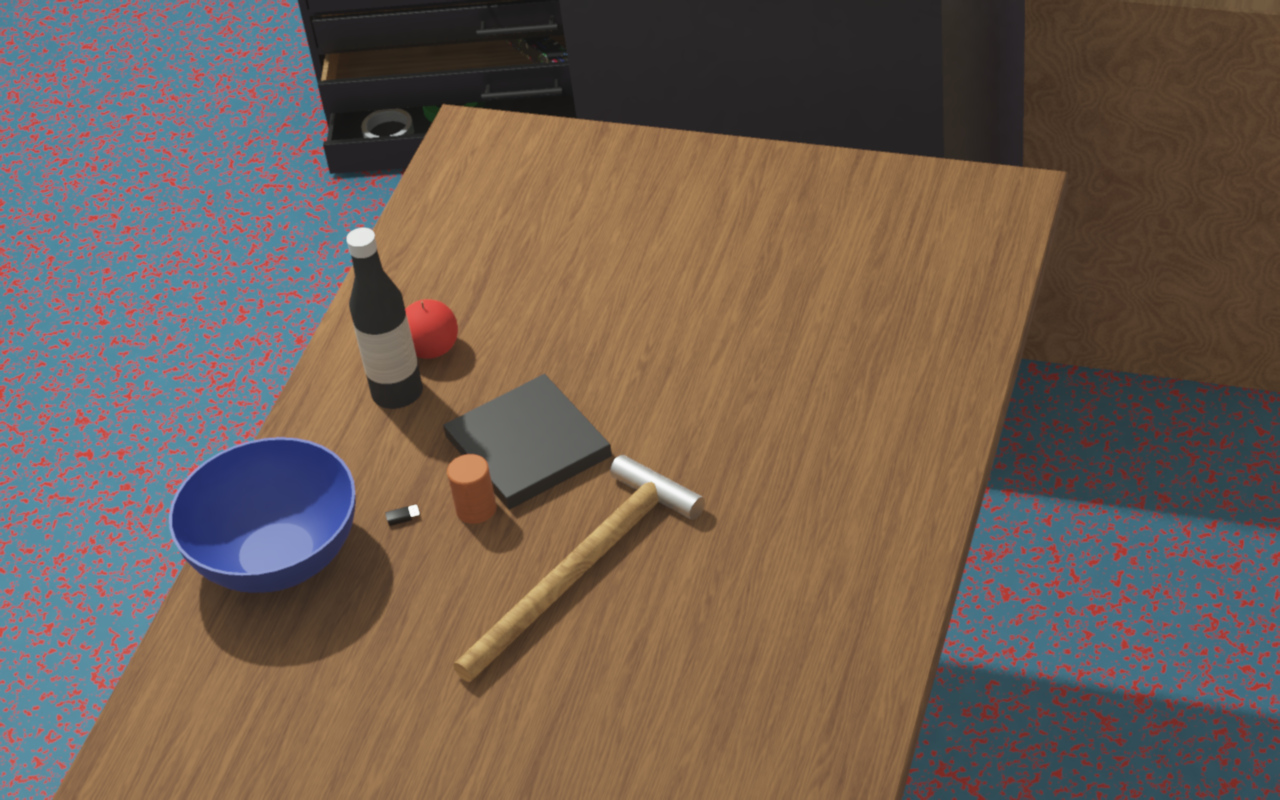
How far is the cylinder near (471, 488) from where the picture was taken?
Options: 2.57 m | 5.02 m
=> 2.57 m
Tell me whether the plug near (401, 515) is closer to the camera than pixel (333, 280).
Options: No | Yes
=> Yes
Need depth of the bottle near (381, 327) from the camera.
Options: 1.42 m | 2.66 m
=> 2.66 m
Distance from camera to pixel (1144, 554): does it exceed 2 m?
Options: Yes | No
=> Yes
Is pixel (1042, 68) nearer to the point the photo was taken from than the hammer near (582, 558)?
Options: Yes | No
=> No
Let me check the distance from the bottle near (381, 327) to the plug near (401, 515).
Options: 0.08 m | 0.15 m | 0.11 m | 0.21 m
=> 0.21 m
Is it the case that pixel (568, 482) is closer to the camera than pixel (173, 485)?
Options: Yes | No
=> Yes
